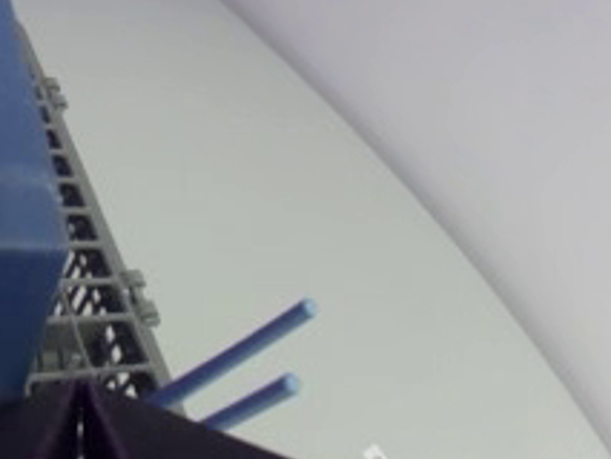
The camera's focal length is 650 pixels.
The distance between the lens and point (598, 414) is 55.4 centimeters.
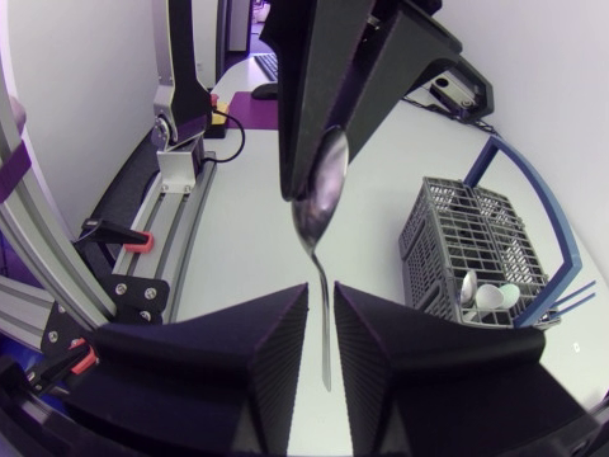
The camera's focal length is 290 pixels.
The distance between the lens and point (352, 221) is 45.5 centimeters.
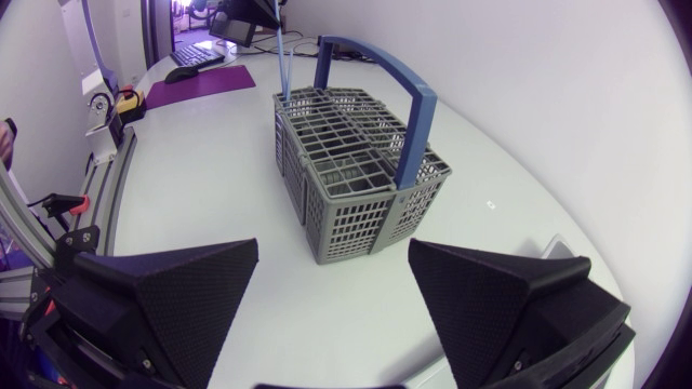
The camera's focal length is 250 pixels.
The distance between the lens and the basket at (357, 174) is 22.7 centimeters.
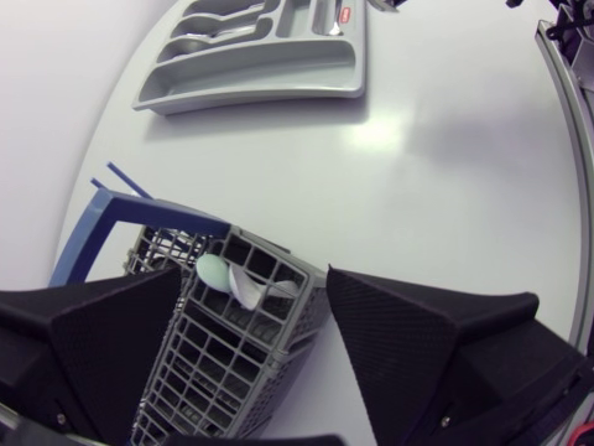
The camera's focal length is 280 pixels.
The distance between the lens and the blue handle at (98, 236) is 9.6 centimeters.
